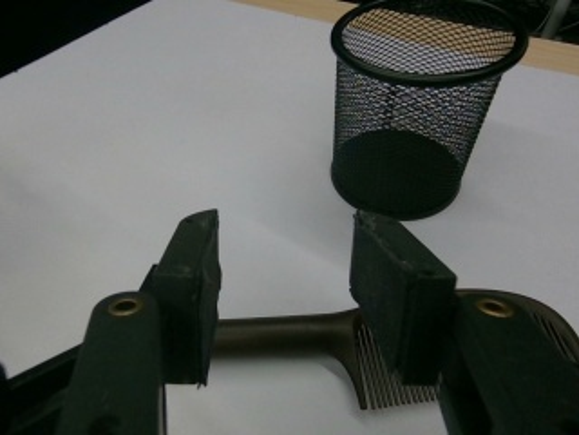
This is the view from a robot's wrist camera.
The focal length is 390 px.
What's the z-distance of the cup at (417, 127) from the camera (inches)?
Approximately 7.7 inches.

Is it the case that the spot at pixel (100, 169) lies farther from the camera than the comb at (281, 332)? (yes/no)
Yes.

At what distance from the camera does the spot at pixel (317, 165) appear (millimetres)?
Approximately 283 millimetres.

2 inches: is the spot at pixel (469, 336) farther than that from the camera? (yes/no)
Yes.

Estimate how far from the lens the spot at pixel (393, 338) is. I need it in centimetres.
Approximately 7.9 centimetres.

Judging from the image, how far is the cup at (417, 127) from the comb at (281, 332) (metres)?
Approximately 0.118 metres.

